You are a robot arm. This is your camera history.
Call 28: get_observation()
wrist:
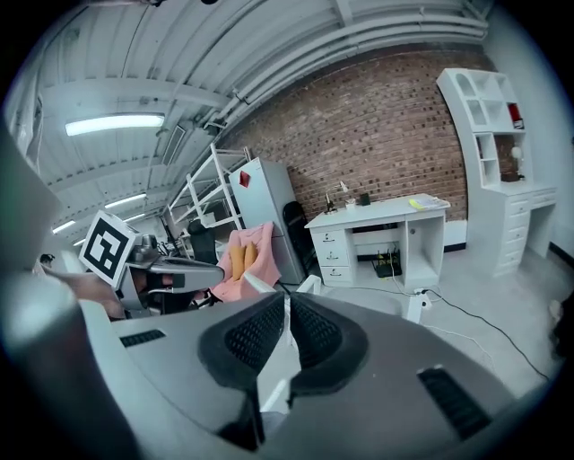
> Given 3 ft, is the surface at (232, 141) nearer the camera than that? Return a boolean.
False
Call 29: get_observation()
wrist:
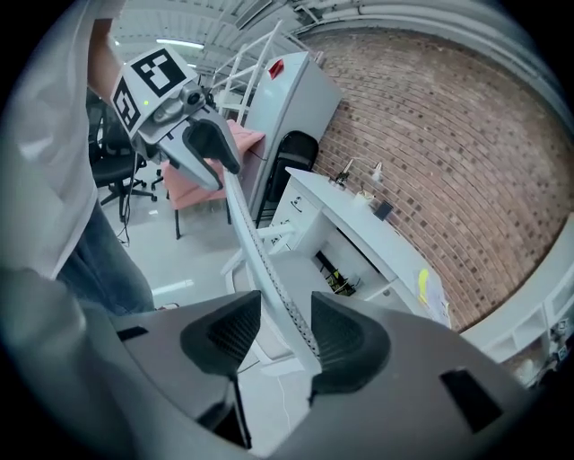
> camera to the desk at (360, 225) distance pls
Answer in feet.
2.0 ft
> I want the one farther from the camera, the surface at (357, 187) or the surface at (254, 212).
The surface at (254, 212)
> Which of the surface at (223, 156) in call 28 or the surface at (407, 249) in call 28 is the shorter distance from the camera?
The surface at (407, 249) in call 28
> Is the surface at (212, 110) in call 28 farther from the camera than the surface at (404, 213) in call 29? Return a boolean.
True
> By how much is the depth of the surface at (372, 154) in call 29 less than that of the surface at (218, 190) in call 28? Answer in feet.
2.3 ft
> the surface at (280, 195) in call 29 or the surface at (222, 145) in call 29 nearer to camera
The surface at (222, 145) in call 29
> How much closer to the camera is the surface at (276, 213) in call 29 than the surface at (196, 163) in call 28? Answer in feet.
5.2 ft
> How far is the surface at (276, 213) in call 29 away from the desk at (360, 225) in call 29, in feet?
2.0 ft
